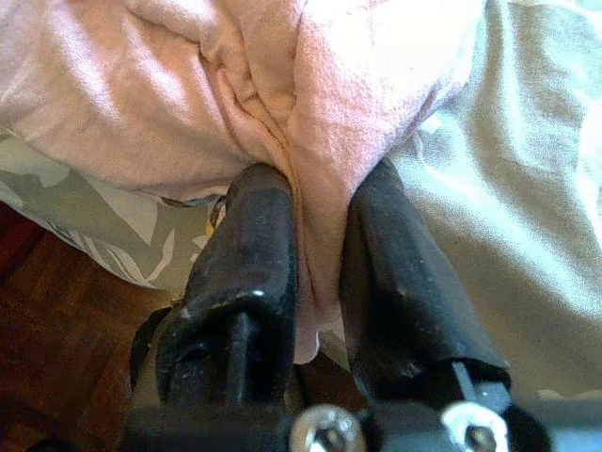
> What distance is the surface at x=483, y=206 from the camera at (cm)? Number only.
9.2
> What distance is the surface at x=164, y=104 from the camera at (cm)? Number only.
8.6
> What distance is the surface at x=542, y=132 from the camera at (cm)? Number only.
9.4
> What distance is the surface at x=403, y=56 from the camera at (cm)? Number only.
7.2
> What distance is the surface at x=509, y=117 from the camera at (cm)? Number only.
9.4
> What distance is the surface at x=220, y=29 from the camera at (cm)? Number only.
8.3
